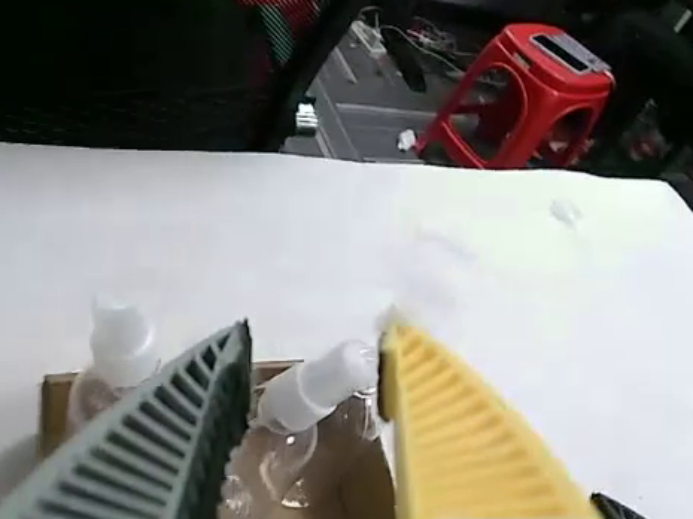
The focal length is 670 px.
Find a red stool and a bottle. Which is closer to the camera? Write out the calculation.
Red stool: at (561, 79), depth ≈ 161.4 cm
Bottle: at (127, 360), depth ≈ 23.2 cm
Depths: 23.2 < 161.4
Closer: bottle
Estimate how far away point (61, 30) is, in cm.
63.1
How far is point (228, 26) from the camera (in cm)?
69.7
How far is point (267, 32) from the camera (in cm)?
72.0
